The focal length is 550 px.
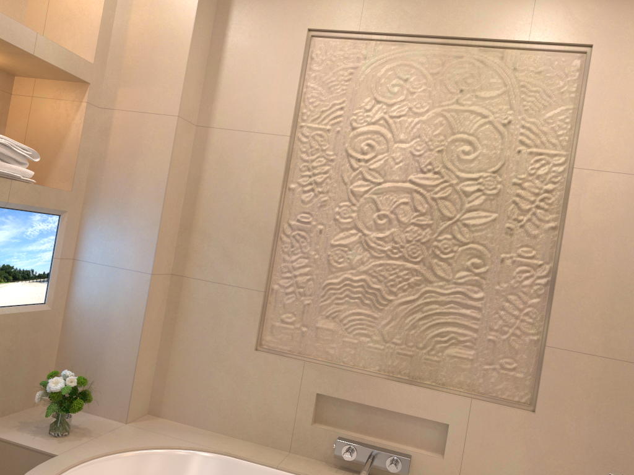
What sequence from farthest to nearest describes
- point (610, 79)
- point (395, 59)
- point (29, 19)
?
1. point (29, 19)
2. point (395, 59)
3. point (610, 79)

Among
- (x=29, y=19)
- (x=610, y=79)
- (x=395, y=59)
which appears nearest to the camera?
(x=610, y=79)

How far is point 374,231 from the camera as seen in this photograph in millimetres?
2148

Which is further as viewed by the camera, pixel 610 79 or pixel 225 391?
pixel 225 391

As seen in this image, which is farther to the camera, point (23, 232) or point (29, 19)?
point (29, 19)

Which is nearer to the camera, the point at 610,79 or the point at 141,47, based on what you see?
the point at 610,79

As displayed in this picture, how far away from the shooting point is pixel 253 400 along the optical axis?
2.20 meters

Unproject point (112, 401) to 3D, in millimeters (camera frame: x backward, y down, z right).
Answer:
(-2194, 654, -815)

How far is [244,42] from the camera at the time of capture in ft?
7.55

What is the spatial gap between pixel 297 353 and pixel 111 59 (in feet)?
4.73

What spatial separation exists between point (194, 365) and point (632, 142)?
186 cm

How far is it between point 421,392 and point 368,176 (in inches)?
33.3

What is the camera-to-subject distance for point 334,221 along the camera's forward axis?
7.17ft

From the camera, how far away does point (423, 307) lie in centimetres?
208

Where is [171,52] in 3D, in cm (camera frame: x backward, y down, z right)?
(-222, -75, -59)

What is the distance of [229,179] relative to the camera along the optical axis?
7.49ft

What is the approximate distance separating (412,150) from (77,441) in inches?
63.7

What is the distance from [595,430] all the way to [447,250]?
790 millimetres

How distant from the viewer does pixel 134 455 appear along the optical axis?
1.95m

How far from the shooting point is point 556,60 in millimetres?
2007

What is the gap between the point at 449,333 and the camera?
6.73ft

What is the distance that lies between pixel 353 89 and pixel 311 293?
83cm

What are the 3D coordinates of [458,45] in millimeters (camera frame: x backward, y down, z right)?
(-2101, -736, 541)
